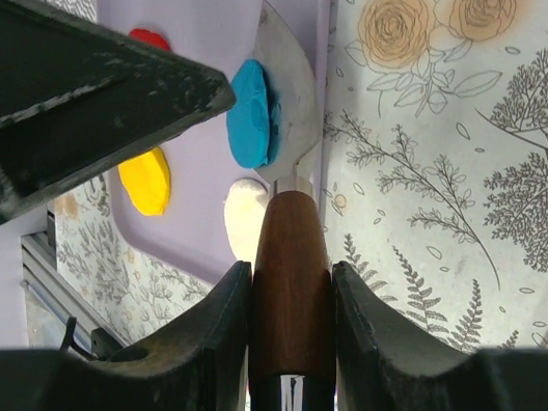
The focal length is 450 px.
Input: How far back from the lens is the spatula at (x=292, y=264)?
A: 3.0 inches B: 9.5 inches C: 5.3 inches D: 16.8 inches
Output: C
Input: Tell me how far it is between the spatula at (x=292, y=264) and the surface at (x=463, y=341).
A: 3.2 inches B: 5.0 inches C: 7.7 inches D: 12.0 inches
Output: B
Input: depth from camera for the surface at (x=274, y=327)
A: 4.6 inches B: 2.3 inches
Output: A
